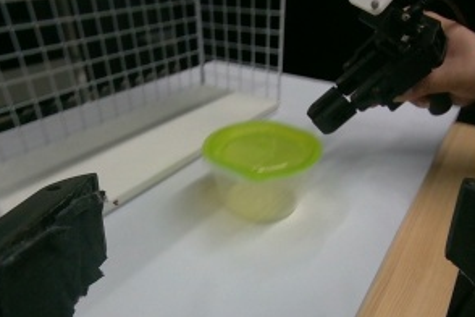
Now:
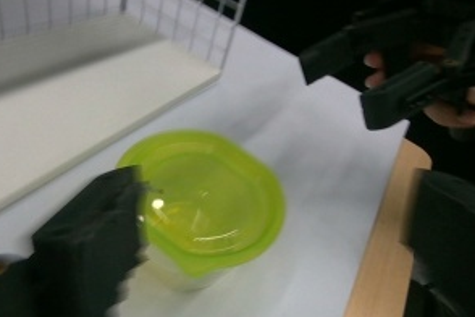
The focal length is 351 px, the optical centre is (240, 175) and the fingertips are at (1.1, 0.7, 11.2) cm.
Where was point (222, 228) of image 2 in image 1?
[277, 163]
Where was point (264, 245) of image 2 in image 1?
[306, 163]
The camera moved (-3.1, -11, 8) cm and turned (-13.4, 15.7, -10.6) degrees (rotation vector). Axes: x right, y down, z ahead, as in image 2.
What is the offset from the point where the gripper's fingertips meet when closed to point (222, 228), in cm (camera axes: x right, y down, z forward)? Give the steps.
Match in image 1: (277, 163)
Lens distortion: small
Without the rotation = (277, 163) rotated by (13.4, -15.7, 10.6) degrees = (189, 76)
Disparity in y = 76 − 228 = -152 px
Pixels from centre = 76 − 175 = -99 px
Depth = (focal length × move down − pixels from centre × move ahead) ÷ disparity = (351 × (-11) − (-99) × 8) ÷ (-152) = (-3861 − (-792)) ÷ (-152) = -3069 ÷ (-152) = 20.2 cm
Right of the camera = (x − centre x) × depth ÷ focal length = (222 − 240) × 20.2 ÷ 351 = -1.0 cm
Down from the camera = (y − centre y) × depth ÷ focal length = (228 − 175) × 20.2 ÷ 351 = 3.1 cm
Offset = (right, down, depth) − fingertips = (-1.0, 3.1, 20.2) − (1.1, 0.7, 11.2) = (-2.1, 2.4, 9.0) cm
Between the fingers? no
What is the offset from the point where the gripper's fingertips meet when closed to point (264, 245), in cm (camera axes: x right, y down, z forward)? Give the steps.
Match in image 1: (306, 163)
Lens distortion: small
Without the rotation = (306, 163) rotated by (13.4, -15.7, 10.6) degrees = (219, 83)
Disparity in y = 83 − 245 = -162 px
Pixels from centre = 83 − 175 = -92 px
Depth = (focal length × move down − pixels from centre × move ahead) ÷ disparity = (351 × (-11) − (-92) × 8) ÷ (-162) = (-3861 − (-736)) ÷ (-162) = -3125 ÷ (-162) = 19.3 cm
Right of the camera = (x − centre x) × depth ÷ focal length = (264 − 240) × 19.3 ÷ 351 = 1.3 cm
Down from the camera = (y − centre y) × depth ÷ focal length = (245 − 175) × 19.3 ÷ 351 = 3.8 cm
Offset = (right, down, depth) − fingertips = (1.3, 3.8, 19.3) − (1.1, 0.7, 11.2) = (0.2, 3.1, 8.1) cm
Between the fingers? no
